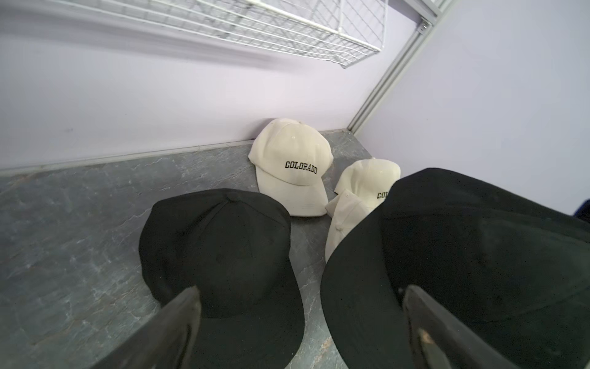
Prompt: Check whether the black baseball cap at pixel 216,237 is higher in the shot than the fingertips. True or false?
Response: True.

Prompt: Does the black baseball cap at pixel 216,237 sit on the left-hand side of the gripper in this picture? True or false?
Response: True.

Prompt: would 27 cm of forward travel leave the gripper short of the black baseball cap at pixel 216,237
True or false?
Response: False.

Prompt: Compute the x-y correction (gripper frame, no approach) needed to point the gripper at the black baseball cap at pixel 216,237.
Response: 9.3 cm to the left / 7.2 cm down.

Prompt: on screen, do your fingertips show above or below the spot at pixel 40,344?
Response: Above.

